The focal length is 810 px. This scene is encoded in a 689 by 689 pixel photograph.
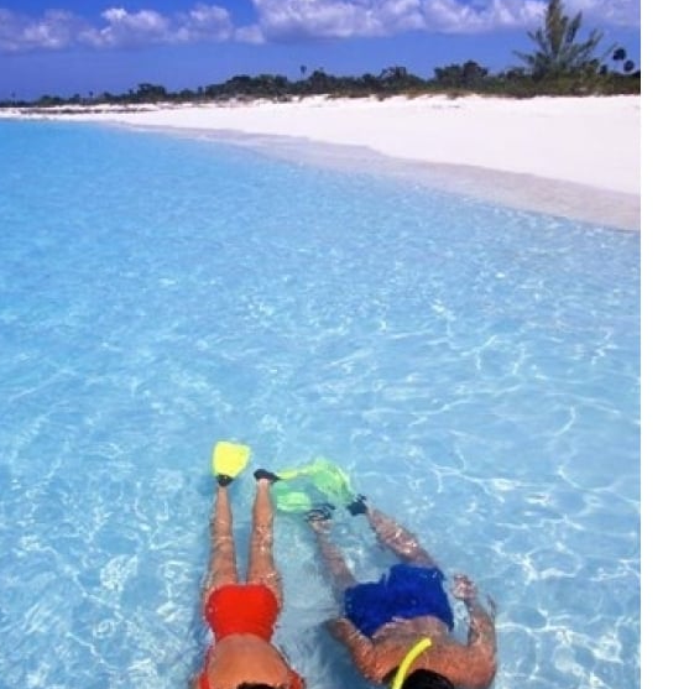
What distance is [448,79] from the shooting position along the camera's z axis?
38.9 m

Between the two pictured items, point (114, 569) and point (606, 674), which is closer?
point (606, 674)

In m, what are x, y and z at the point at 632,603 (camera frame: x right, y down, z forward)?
(1.74, 1.56, 4.90)

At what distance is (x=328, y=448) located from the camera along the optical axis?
6527 millimetres

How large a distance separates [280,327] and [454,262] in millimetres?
3178

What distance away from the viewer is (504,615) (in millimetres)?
4788

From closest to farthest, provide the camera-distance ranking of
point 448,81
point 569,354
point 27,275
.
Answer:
point 569,354 → point 27,275 → point 448,81

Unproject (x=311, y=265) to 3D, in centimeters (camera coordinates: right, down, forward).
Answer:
(-48, -112, 1162)

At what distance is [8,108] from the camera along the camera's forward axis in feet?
231

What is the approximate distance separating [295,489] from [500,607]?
5.70 feet

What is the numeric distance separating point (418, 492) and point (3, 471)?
10.8 feet

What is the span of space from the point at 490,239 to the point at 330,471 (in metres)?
7.32

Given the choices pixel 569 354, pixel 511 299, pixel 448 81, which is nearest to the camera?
pixel 569 354

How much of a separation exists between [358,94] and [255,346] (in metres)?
35.2

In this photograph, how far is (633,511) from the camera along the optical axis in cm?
577

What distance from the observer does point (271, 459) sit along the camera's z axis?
6380mm

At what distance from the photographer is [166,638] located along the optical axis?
4.56 meters

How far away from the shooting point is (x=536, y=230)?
12701 millimetres

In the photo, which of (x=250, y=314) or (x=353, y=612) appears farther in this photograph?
(x=250, y=314)

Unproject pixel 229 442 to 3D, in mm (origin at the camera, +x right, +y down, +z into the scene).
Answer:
(-947, 804, 6607)

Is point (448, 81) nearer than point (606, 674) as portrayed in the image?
No

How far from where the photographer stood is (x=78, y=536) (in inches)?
217

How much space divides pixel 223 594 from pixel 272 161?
20.0m
